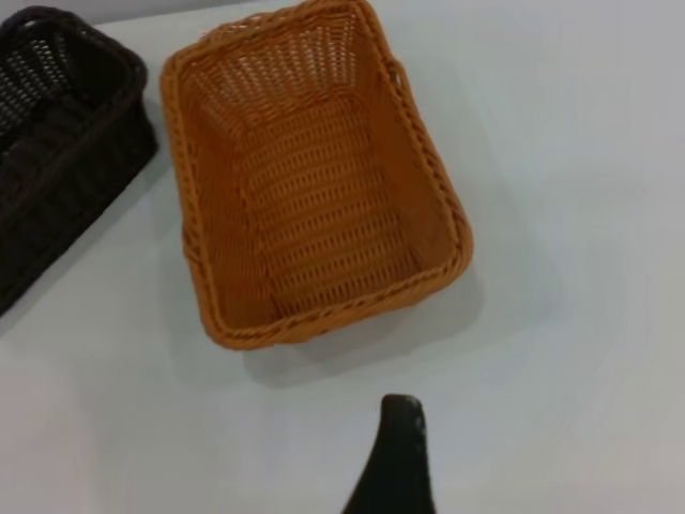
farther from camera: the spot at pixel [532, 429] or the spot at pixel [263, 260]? the spot at pixel [263, 260]
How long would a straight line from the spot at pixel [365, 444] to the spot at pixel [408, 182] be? 8.2 inches
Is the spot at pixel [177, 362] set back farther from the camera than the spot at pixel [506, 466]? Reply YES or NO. YES
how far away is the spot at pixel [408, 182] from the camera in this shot 20.8 inches
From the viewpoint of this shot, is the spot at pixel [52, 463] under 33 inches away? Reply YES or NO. YES
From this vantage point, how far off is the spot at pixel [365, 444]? 19.0 inches
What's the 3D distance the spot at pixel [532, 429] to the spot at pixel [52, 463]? 14.7 inches
